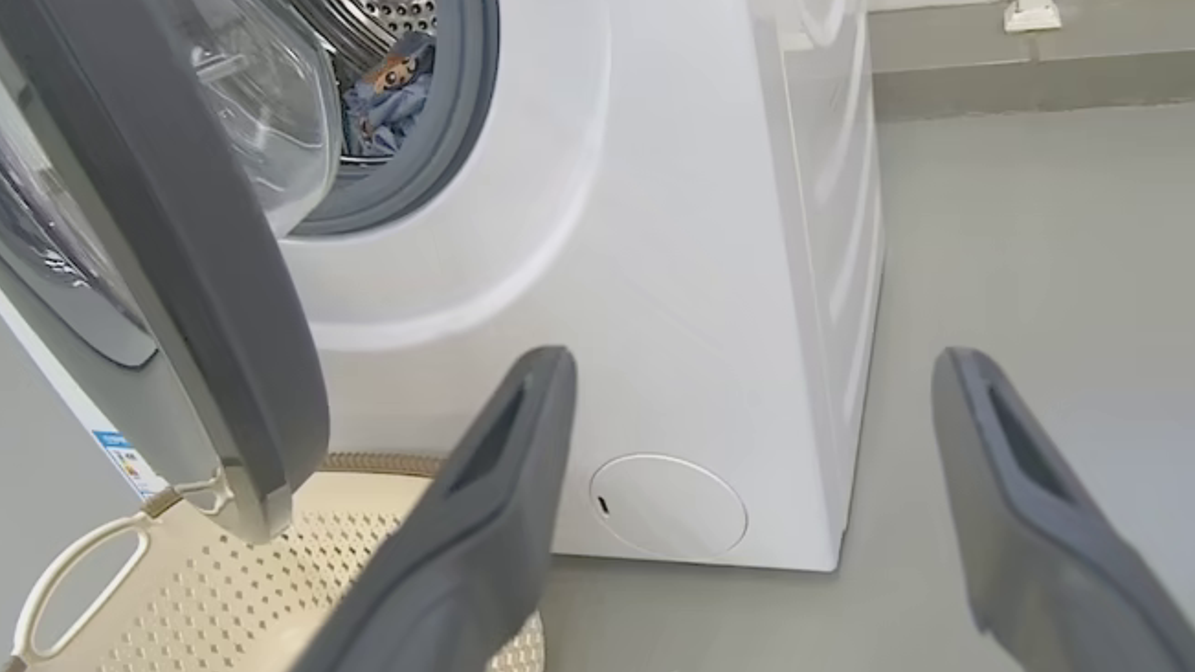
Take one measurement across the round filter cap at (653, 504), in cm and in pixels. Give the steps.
Physical span ≈ 10.1 cm
Opposite edges: (590, 492), (746, 523)
Apparent span = √((746 − 590)² + (523 − 492)²) = 159 px
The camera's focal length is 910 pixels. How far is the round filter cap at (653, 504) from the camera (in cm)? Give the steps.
Distance = focal length × physical span ÷ apparent span = 910 × 10.1 ÷ 159 = 57.8 cm
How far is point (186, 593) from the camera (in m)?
0.591
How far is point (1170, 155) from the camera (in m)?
1.031
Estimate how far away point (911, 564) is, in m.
0.594
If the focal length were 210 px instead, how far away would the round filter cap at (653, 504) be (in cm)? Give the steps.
Distance = focal length × physical span ÷ apparent span = 210 × 10.1 ÷ 159 = 13.3 cm
